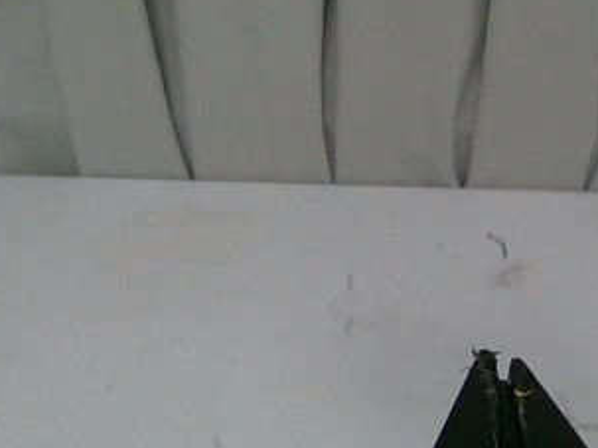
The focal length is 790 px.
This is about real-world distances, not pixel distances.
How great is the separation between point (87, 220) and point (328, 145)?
20.4cm

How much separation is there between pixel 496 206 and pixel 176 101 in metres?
0.282

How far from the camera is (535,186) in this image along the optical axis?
66.9 cm

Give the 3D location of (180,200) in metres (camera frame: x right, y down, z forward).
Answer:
(-0.098, -0.021, 0.686)

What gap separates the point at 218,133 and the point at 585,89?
0.992 feet

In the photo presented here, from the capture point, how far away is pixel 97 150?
2.272 ft

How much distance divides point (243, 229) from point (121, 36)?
0.573 feet

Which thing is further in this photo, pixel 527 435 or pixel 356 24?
pixel 356 24

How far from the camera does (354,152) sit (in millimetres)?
666

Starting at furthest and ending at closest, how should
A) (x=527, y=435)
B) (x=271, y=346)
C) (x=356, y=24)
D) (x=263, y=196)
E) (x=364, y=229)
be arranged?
(x=263, y=196) > (x=364, y=229) > (x=356, y=24) > (x=271, y=346) > (x=527, y=435)

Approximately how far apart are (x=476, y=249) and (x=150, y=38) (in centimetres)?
29.9

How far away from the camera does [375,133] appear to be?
0.650 meters

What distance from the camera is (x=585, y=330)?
1.724ft

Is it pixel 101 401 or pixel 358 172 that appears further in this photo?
pixel 358 172

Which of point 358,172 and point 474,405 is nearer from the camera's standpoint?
point 474,405

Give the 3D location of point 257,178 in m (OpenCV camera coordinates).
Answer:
(-0.034, -0.040, 0.695)

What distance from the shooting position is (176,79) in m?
0.652

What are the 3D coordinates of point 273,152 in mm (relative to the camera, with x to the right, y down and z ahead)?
(-20, -60, 675)

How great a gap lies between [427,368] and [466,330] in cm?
4.6

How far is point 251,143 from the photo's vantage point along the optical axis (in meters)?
0.672

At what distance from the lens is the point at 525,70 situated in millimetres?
594

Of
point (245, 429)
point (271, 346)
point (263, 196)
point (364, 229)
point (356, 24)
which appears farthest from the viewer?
point (263, 196)

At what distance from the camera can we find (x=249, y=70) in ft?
2.054
